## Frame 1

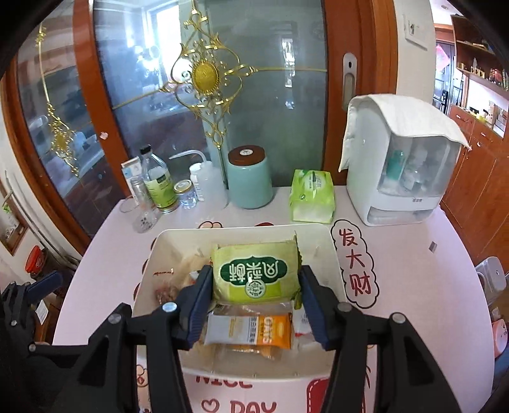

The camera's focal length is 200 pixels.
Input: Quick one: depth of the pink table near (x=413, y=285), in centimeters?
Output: 29 centimetres.
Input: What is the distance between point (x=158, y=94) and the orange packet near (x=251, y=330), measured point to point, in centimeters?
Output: 55 centimetres.
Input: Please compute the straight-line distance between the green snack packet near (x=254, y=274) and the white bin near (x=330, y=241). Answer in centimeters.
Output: 23 centimetres.
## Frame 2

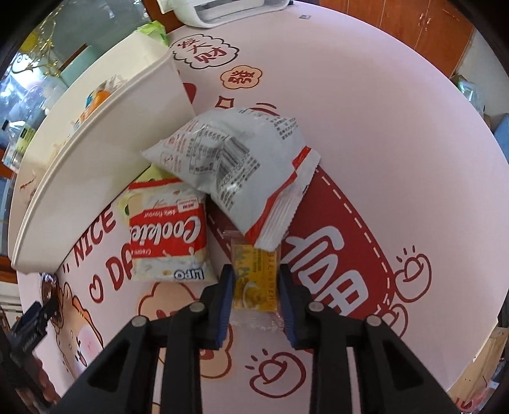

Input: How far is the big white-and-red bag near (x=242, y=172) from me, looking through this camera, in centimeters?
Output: 10 centimetres.
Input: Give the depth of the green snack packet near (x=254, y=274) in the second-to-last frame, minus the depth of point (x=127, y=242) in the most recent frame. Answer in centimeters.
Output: -5 centimetres.
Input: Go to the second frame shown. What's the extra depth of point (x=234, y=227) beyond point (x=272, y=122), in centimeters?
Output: 4 centimetres.
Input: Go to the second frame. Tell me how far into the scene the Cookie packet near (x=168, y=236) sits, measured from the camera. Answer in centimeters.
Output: 12 centimetres.
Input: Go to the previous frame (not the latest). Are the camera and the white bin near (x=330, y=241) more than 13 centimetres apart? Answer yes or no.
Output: Yes.
